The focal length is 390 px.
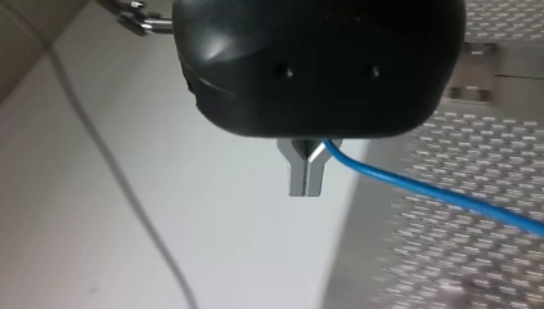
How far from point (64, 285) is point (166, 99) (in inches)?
12.29

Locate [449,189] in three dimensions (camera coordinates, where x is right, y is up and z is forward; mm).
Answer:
(183, -36, 401)

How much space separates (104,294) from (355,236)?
30.1 centimetres

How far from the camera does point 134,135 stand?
62.0 cm

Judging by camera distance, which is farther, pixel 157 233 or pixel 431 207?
pixel 157 233

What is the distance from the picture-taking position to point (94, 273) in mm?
484

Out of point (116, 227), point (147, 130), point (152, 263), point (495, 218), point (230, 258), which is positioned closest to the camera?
point (495, 218)

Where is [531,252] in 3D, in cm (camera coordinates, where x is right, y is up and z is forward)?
(23.3, -8.8, 34.5)

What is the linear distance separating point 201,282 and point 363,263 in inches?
7.04

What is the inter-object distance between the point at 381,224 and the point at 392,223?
0.46 inches

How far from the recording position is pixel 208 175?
52.3 centimetres

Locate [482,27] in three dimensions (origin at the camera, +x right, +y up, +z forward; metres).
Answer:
(0.278, 0.167, 0.519)

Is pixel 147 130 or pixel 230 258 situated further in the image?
pixel 147 130

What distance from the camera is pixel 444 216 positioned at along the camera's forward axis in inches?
15.25

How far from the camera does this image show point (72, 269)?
0.497 m

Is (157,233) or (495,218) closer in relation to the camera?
(495,218)

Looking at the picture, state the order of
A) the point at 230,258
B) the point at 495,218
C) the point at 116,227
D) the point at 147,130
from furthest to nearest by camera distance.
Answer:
1. the point at 147,130
2. the point at 116,227
3. the point at 230,258
4. the point at 495,218

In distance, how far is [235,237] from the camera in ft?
1.482

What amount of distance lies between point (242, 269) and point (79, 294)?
0.211 meters

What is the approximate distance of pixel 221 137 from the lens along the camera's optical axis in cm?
56.1

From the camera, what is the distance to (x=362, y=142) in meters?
0.474

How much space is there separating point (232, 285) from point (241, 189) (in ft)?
0.398

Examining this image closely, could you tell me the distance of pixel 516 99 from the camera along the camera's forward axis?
44.1 centimetres
